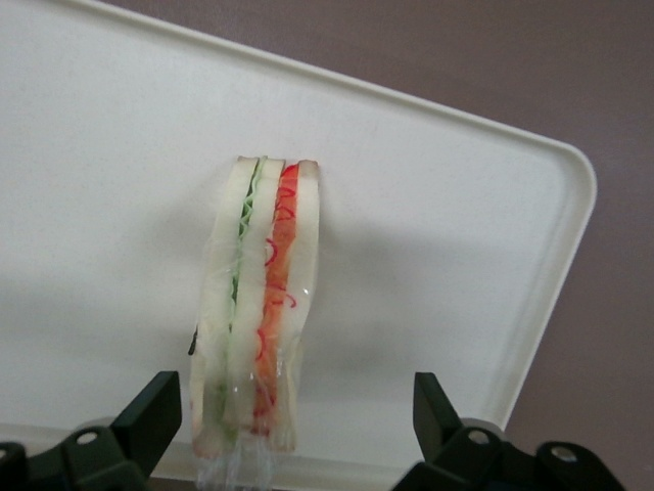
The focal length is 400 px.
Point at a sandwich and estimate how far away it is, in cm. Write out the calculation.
Position in the image: (258, 308)
Endpoints: (199, 318), (301, 331)
Size in pixels = √((301 - 199)² + (331 - 318)²) = 103 px
Physical size ≈ 4.6 cm
Depth = focal length × physical size / size in pixels = 400 × 4.6 / 103 = 17.9 cm
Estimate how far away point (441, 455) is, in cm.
9.7
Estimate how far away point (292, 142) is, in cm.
22.6
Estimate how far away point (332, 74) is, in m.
0.217
